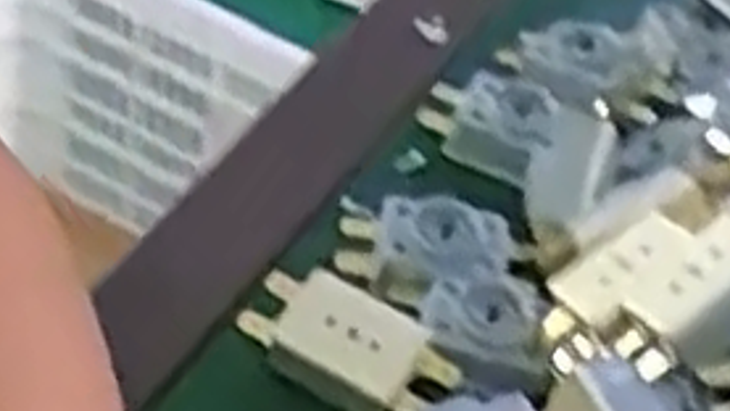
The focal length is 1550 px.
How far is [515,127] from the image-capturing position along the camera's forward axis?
49.7cm

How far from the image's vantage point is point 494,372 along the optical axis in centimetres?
42.4

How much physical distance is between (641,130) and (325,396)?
149 mm

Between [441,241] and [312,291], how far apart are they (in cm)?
4.8

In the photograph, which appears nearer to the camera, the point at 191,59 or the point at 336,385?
the point at 336,385

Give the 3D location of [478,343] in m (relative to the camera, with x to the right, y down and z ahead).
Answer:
(0.031, 0.038, 0.428)

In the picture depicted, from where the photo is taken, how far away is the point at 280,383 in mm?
422

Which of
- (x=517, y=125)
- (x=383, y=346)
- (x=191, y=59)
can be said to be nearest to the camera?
(x=383, y=346)

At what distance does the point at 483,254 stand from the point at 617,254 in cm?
4.6

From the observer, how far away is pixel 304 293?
0.429 meters

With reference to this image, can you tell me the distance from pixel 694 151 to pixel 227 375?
0.161 metres

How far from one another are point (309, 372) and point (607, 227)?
9.2 cm

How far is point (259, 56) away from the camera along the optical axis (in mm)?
1380

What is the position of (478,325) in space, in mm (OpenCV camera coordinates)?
(31, 33, 431)

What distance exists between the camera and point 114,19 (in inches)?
56.84

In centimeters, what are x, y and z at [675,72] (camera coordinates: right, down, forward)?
(10.3, -4.4, 52.9)

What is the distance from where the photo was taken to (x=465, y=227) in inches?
18.10

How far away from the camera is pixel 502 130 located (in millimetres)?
499

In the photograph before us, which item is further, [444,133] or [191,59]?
[191,59]

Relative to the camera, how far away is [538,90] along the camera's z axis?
50.2cm

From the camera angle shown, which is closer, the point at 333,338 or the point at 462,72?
the point at 333,338

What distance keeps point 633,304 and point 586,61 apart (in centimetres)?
13.4

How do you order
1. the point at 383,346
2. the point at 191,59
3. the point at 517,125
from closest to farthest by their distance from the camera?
the point at 383,346, the point at 517,125, the point at 191,59
